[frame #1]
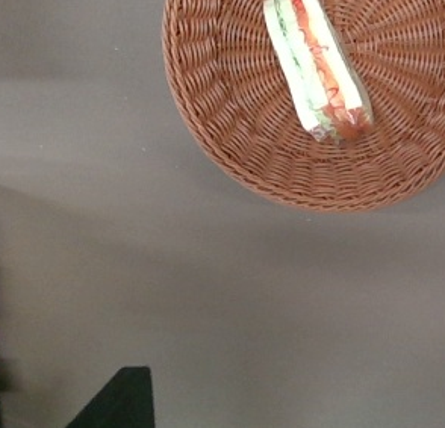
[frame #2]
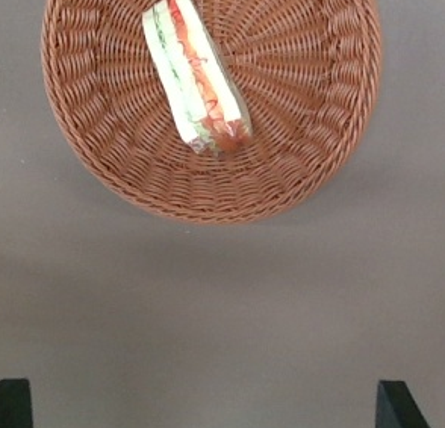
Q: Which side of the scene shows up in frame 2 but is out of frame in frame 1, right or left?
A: right
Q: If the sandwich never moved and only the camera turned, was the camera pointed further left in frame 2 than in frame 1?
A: no
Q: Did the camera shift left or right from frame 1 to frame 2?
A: right
